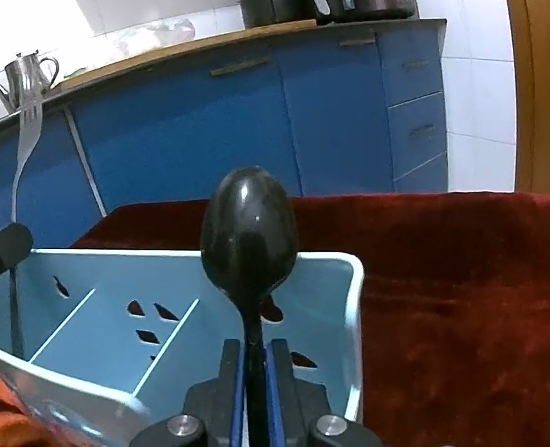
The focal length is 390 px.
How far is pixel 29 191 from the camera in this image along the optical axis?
57.3 centimetres

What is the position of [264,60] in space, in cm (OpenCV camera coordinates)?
(-1.8, -35.9, 80.0)

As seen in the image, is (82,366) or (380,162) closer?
(82,366)

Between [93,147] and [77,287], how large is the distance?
1.755 ft

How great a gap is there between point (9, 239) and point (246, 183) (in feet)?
0.398

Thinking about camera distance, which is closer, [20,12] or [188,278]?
[188,278]

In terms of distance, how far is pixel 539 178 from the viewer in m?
1.128

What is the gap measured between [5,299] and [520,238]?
0.369 metres

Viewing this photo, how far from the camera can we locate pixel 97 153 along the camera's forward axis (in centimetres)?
63.9

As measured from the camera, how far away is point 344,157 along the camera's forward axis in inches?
41.02

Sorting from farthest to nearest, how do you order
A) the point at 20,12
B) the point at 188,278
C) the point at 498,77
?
the point at 498,77
the point at 20,12
the point at 188,278

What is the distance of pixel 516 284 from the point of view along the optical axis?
230mm

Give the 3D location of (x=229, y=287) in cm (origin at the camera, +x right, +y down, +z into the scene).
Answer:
(-1.4, 2.0, 11.9)

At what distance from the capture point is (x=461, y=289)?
0.800 ft

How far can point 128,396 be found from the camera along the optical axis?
88 millimetres

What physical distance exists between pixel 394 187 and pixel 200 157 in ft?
2.333

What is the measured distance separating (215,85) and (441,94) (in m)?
0.944

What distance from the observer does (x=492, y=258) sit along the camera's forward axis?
263 millimetres

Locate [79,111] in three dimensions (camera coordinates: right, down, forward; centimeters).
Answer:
(-33.8, -20.3, 59.7)

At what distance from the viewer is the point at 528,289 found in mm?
222

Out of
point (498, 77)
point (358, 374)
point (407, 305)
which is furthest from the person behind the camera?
point (498, 77)

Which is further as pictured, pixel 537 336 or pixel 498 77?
pixel 498 77

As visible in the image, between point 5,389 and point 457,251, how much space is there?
1.284ft
